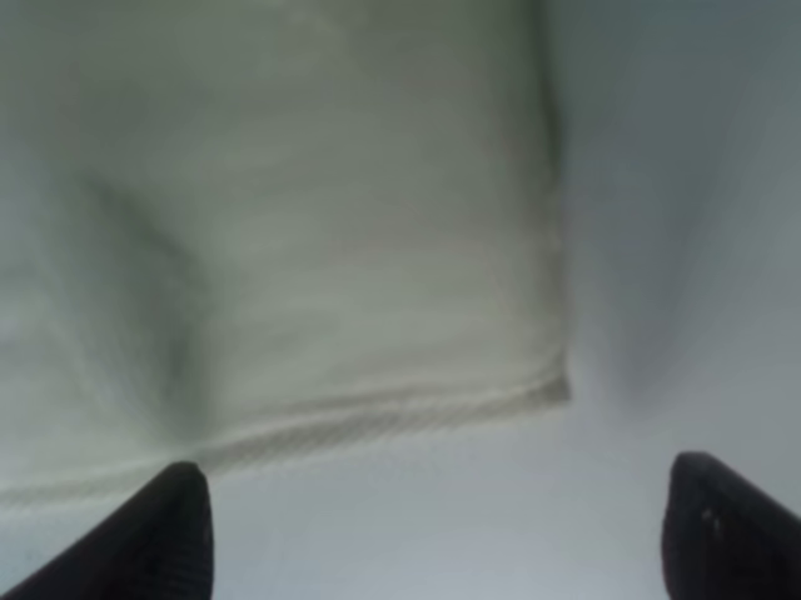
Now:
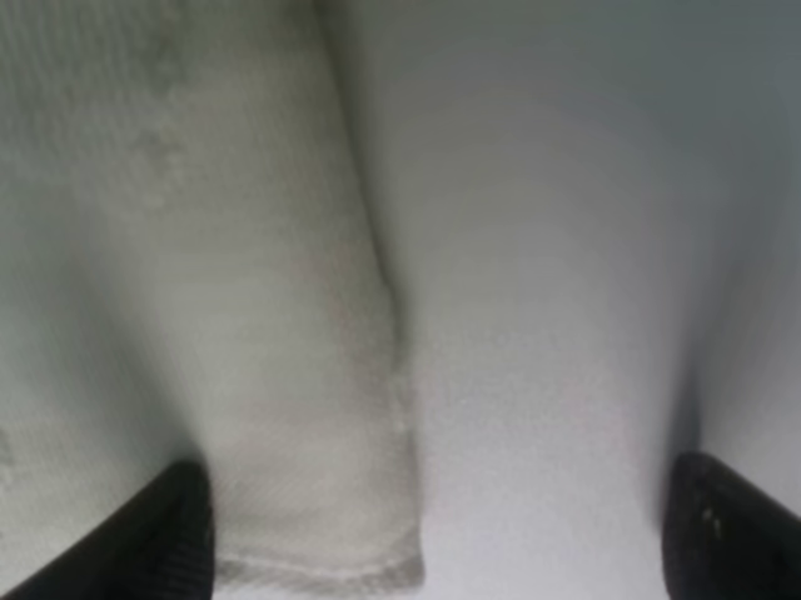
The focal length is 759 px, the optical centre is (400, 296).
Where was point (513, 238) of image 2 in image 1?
[640, 74]
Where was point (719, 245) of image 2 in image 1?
out of view
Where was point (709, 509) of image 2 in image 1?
on the gripper
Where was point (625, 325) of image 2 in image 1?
[736, 157]
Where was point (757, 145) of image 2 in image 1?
out of view
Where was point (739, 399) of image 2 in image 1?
out of view
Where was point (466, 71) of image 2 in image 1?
out of view
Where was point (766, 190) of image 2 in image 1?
out of view
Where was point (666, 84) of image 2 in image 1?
out of view
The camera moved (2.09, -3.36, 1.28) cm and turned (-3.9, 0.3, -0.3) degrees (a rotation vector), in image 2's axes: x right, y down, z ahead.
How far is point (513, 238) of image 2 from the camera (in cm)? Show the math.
Match in image 1: (640, 74)
Lens distortion: small
Corrected for the turn = (640, 74) rotated by (3.9, -0.3, 0.3) degrees = (642, 18)
Parallax in y = 18 - 238 = -220 px
Pixels from centre = 18 - 296 = -278 px
Depth = (focal length × move down - pixels from centre × move ahead) / parallax = (759 × (-3.36) - (-278) × 1.28) / (-220) = (-2550.24 - (-355.84)) / (-220) = -2194.4 / (-220) = 10.0 cm
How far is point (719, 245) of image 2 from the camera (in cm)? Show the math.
Match in image 1: out of view, so can't triangulate
Estimated depth ≈ 10.1 cm
